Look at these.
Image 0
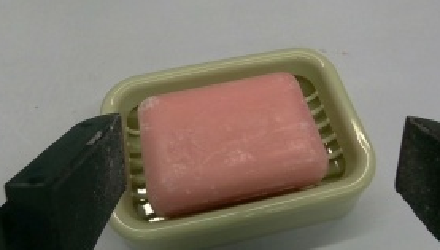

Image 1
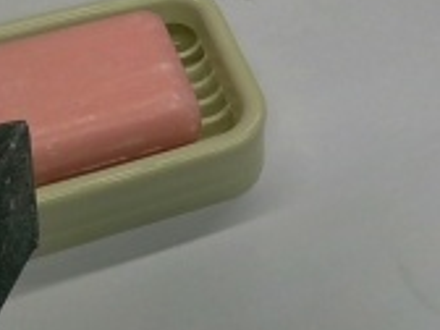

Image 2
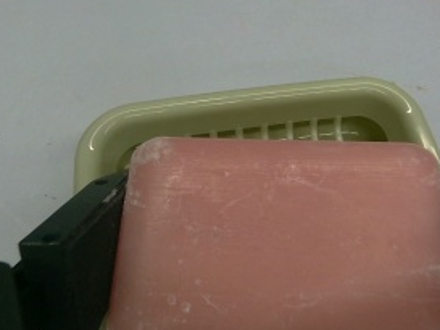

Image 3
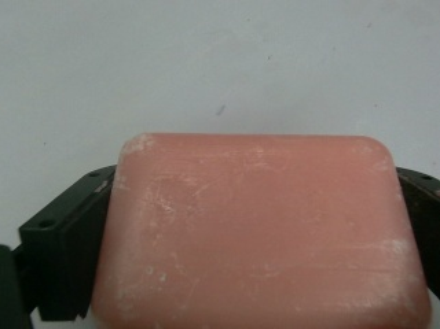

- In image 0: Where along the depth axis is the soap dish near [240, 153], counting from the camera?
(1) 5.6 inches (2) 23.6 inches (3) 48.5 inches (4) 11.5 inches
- 1
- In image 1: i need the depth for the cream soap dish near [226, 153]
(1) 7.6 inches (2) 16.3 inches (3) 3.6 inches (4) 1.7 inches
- 1
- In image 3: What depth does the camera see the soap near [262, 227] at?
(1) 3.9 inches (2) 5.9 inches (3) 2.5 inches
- 3
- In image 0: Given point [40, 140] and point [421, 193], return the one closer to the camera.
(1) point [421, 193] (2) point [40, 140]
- 1
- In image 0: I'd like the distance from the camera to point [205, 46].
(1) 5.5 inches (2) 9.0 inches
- 2
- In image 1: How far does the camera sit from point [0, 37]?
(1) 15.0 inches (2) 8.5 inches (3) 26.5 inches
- 2
